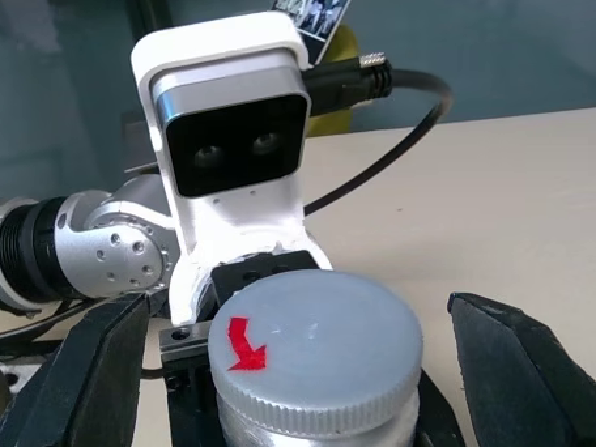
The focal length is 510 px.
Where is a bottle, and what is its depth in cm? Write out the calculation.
Position in the image: (314, 394)
Edge pixels: (218, 411), (417, 387)
Apparent span = √((417 - 218)² + (411 - 387)²) = 200 px
Physical span ≈ 4.6 cm
Distance from the camera = focal length × physical span / apparent span = 510 × 4.6 / 200 = 11.7 cm
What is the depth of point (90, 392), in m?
0.08
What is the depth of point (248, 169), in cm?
17.2
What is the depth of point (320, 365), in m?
0.11
